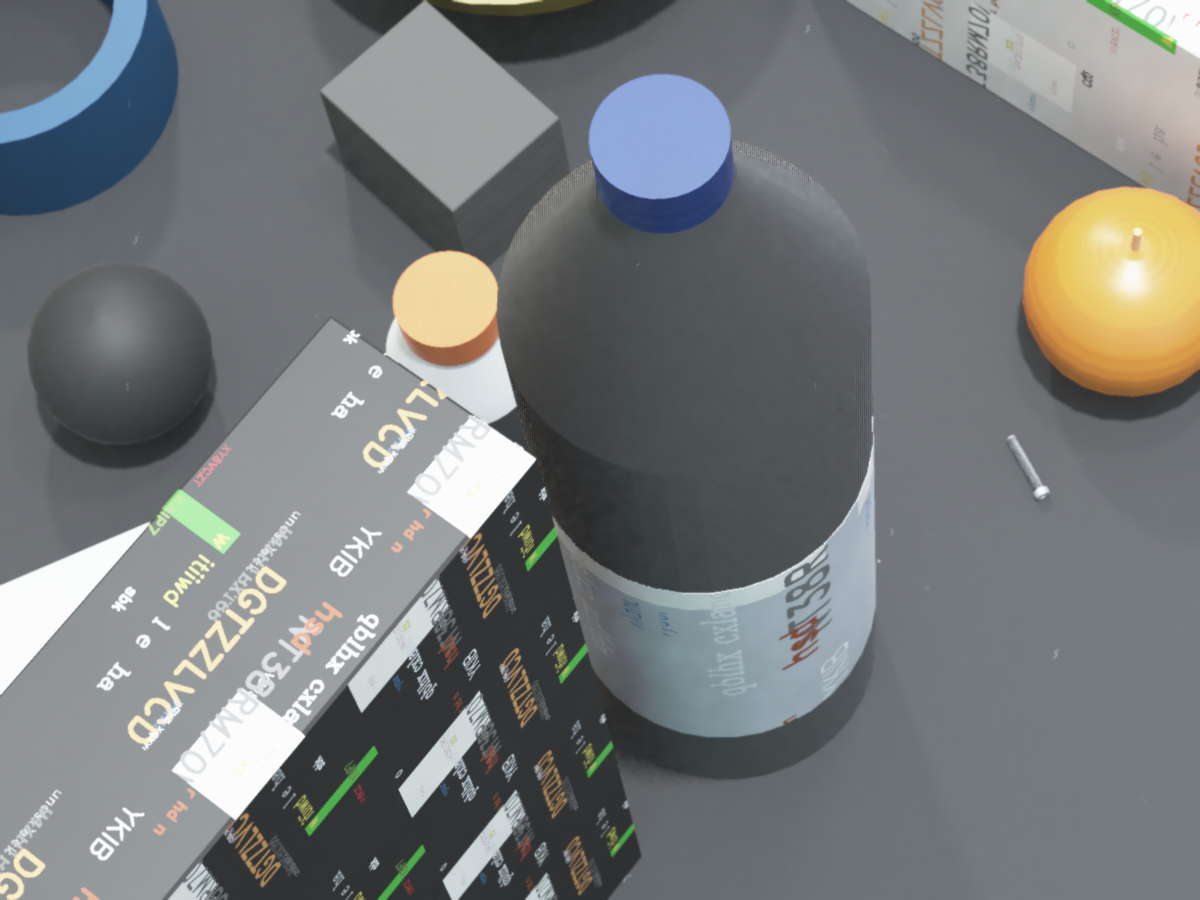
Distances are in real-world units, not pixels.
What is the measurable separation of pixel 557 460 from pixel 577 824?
13.9cm

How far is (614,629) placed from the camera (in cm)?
83.6

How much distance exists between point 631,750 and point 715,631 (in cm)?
13.2

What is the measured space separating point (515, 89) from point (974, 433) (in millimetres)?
178

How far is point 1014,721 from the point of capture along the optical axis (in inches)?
36.57

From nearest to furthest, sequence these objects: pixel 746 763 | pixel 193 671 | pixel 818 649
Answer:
pixel 193 671 < pixel 818 649 < pixel 746 763

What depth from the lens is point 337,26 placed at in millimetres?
1045

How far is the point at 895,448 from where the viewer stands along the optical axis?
3.172ft

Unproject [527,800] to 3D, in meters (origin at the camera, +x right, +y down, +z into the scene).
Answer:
(-0.018, 0.088, 0.790)

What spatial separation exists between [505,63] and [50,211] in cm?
15.7

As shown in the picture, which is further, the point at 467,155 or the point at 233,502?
the point at 467,155

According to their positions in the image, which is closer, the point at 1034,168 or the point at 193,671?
the point at 193,671

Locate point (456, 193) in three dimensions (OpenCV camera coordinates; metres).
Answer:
(-0.044, -0.079, 0.961)

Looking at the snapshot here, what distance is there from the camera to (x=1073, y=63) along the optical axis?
961 millimetres

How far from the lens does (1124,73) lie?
945 millimetres

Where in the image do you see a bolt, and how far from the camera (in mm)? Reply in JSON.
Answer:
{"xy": [1028, 469], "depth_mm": 956}

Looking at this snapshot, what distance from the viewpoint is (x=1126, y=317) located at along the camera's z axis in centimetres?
92.0

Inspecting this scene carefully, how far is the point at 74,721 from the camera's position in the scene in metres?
0.64
